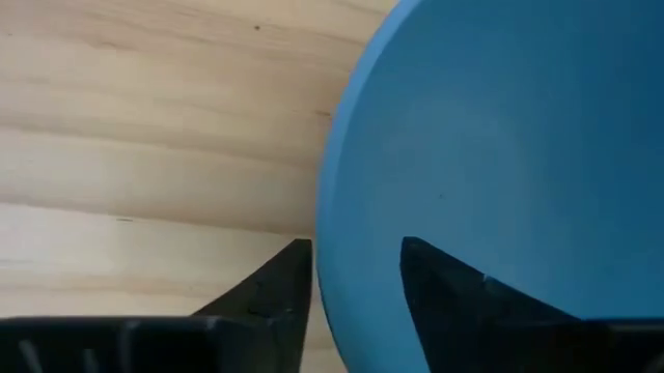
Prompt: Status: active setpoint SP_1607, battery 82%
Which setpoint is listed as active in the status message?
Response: SP_1607

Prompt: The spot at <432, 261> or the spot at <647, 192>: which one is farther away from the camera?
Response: The spot at <647, 192>

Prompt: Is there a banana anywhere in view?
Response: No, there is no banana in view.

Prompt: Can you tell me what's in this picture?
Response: A close-up view shows a blue, round-edged object that looks like a bowl or plate on a pale wooden surface, with two dark gripper fingers at the bottom.

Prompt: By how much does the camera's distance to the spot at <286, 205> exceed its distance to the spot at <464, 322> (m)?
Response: 0.076 m

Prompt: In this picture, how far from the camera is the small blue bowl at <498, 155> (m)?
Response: 0.162 m

